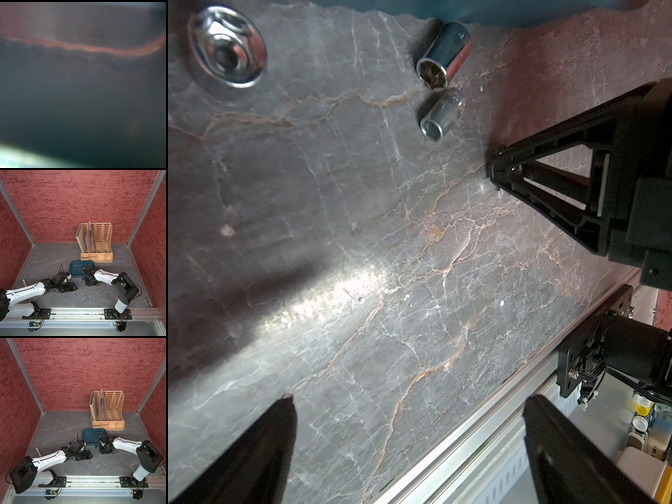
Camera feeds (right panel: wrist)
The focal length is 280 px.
Give me the range from the camera to the desk at 315,261. (in mm)
128 millimeters.
Pixel 408,383 or the small socket at 439,115, farther from camera?
Pixel 408,383.
Determine whether the big socket at 226,46 or pixel 293,391 is closer to the camera.
The big socket at 226,46.
What depth would a depth sensor at the camera report for pixel 608,348? (in mm)
351 millimeters.
From where this photo was taken, how far away is pixel 633,406? (in mm)
647 millimeters.
Which is farther from the spot the photo was taken from, pixel 621,420 or pixel 420,333?
Pixel 621,420.
How much distance separates the camera from pixel 646,413? (in mm)
665 millimeters.
